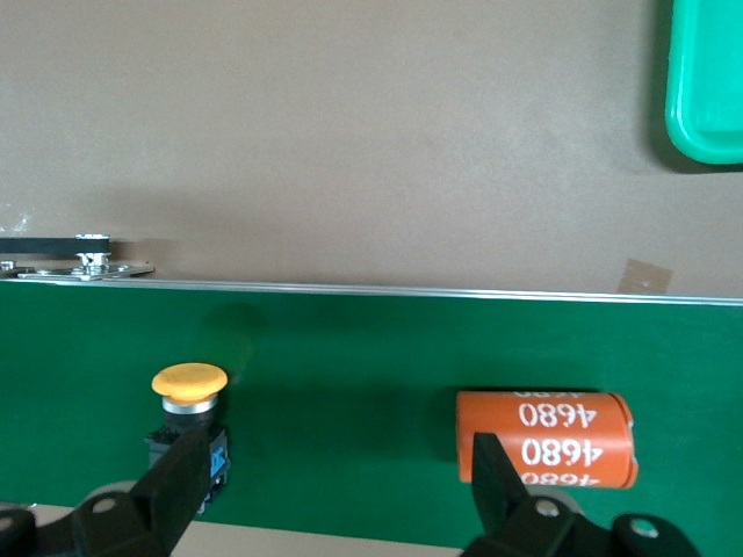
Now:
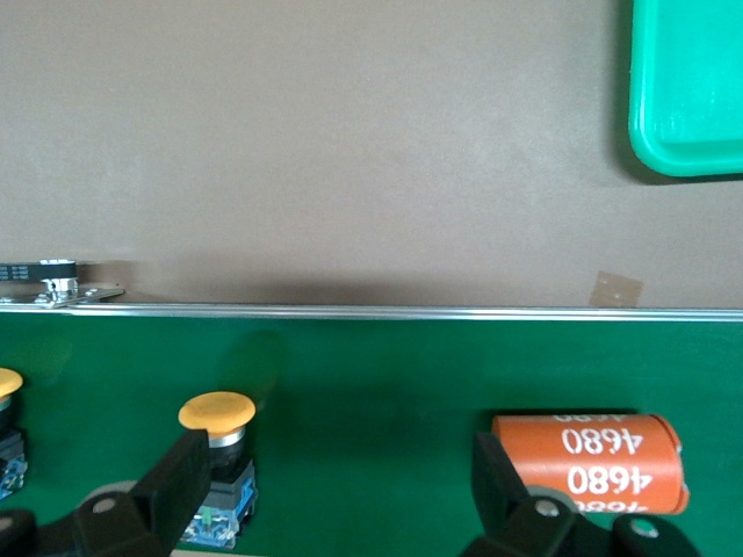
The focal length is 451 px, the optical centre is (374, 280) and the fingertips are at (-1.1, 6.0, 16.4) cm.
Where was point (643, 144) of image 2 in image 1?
[680, 131]
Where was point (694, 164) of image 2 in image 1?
[731, 151]
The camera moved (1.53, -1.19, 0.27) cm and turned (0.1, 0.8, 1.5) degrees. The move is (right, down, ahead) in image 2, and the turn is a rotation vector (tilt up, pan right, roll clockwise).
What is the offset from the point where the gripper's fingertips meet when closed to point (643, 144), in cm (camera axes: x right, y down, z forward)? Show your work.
Same point in image 1: (680, 131)
Lens distortion: small
With the camera's turn undone = (680, 131) rotated by (-0.1, -0.8, -1.5) degrees = (667, 125)
Parallax in x = 667 - 643 = 24 px
Pixels from centre = 667 - 374 = 293 px
Depth = (focal length * move right - pixels from centre * move ahead) / parallax = (451 * 1.53 - 293 * 0.27) / 24 = (690.03 - 79.11) / 24 = 610.92 / 24 = 25.5 cm
Right of the camera ~ 15.4 cm
Down from the camera ~ -7.8 cm
From the fingertips = (right, down, depth) - fingertips = (15.4, -7.8, 25.5) - (-1.1, 6.0, 16.4) = (16.5, -13.8, 9.1) cm
Is that point where the fingertips would close? no
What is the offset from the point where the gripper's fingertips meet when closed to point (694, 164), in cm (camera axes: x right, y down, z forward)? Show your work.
Same point in image 1: (731, 151)
Lens distortion: small
With the camera's turn undone = (731, 151) rotated by (-0.1, -0.8, -1.5) degrees = (717, 144)
Parallax in x = 717 - 694 = 23 px
Pixels from centre = 717 - 374 = 343 px
Depth = (focal length * move right - pixels from centre * move ahead) / parallax = (451 * 1.53 - 343 * 0.27) / 23 = (690.03 - 92.61) / 23 = 597.42 / 23 = 26.0 cm
Right of the camera ~ 18.7 cm
Down from the camera ~ -6.8 cm
From the fingertips = (right, down, depth) - fingertips = (18.7, -6.8, 26.0) - (-1.1, 6.0, 16.4) = (19.8, -12.8, 9.6) cm
Is that point where the fingertips would close? no
